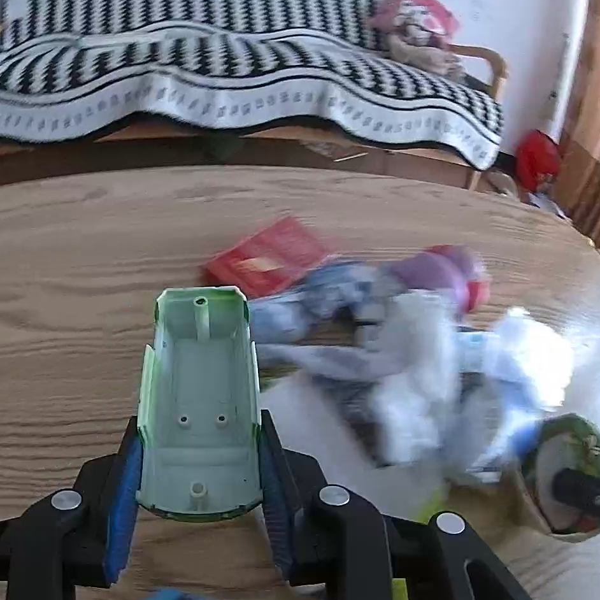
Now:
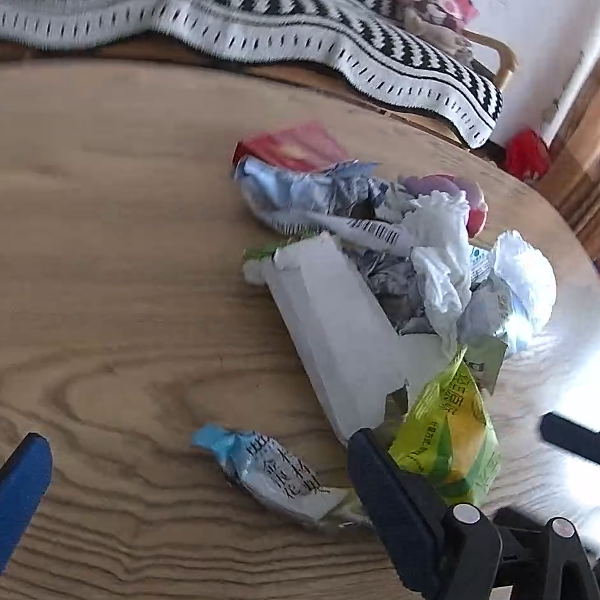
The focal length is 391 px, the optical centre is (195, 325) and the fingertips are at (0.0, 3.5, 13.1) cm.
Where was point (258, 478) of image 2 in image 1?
out of view
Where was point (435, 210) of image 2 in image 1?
[414, 316]
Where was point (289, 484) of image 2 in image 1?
out of view
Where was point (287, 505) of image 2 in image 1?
out of view
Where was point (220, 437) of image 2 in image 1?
out of view
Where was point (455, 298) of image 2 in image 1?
[427, 434]
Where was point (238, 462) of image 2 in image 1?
out of view
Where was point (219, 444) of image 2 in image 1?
out of view
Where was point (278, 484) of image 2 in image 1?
out of view
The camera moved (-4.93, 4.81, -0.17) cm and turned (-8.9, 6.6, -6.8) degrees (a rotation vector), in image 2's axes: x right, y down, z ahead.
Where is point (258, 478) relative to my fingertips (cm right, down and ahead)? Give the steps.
Same point in image 1: out of view, so can't triangulate
Depth by eye ≈ 14.3 cm
Right of the camera ≈ 2.5 cm
Down from the camera ≈ 6.0 cm
Offset = (right, down, depth) - fingertips = (2.5, 6.0, 14.3) - (0.0, 3.5, 13.1) = (2.5, 2.5, 1.2) cm
Between the fingers? no
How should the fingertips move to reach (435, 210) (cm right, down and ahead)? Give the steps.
Same point in image 1: (414, 316)
Lens distortion: too large to triangulate
Depth by eye ≈ 19.2 cm
Right of the camera ≈ 14.2 cm
Down from the camera ≈ -6.8 cm
Offset = (right, down, depth) - fingertips = (14.2, -6.8, 19.2) - (0.0, 3.5, 13.1) = (14.2, -10.3, 6.1) cm
Between the fingers? no
